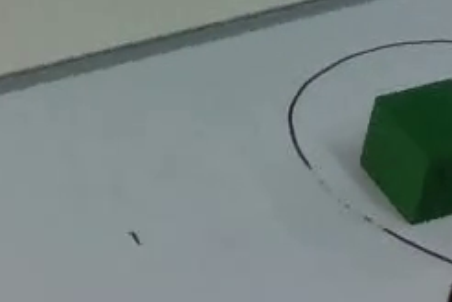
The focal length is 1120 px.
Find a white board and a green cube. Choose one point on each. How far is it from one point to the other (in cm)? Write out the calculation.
White board: pixel (120, 269), depth ≈ 55.7 cm
Green cube: pixel (434, 146), depth ≈ 56.0 cm
Gap in the image plane ≈ 16.7 cm
Depth gap = 56.0 - 55.7 = 0.3 cm
Straight-line distance = √(gap in the image plane² + depth gap²) = √(16.7² + 0.3²) = 16.7 cm
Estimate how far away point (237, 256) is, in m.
0.565
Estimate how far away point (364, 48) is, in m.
0.703
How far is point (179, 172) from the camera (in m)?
0.614
